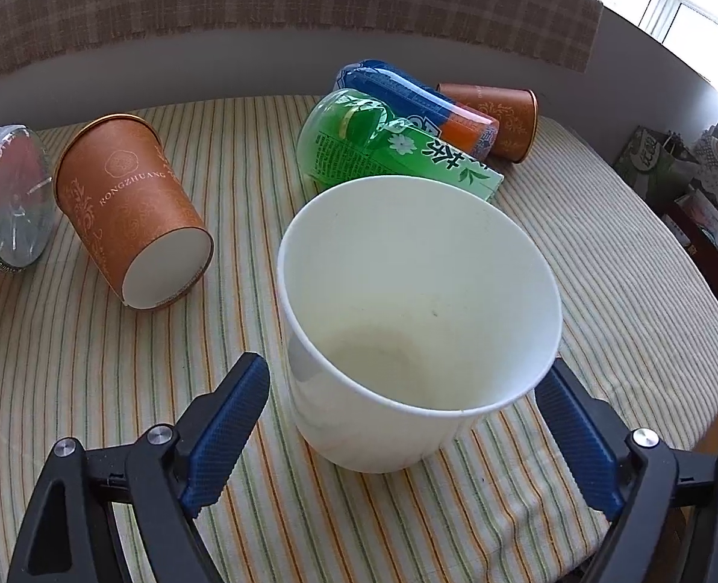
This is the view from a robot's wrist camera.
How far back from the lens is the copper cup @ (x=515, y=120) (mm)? 263mm
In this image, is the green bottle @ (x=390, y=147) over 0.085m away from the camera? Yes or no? yes
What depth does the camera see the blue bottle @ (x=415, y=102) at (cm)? 22.8cm
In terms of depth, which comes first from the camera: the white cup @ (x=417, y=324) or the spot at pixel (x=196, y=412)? the spot at pixel (x=196, y=412)
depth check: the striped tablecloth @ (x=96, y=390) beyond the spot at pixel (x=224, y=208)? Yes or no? no
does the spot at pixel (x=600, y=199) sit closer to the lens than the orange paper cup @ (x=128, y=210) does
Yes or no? no
